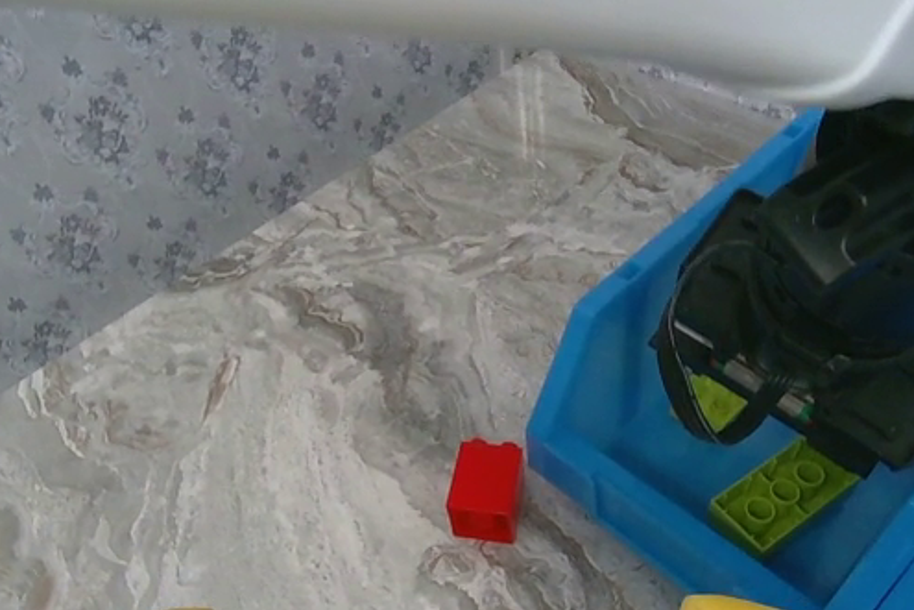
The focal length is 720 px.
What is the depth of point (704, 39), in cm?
9.2
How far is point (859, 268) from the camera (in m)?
0.170
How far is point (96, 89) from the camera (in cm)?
48.3
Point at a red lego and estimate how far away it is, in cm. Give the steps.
Pixel: (488, 472)
Endpoints: (478, 539), (491, 444)
Apparent size = √((491 - 478)² + (539 - 444)²) = 96 px
Real size ≈ 4.8 cm
Distance = focal length · real size / apparent size = 720 · 4.8 / 96 = 36.0 cm
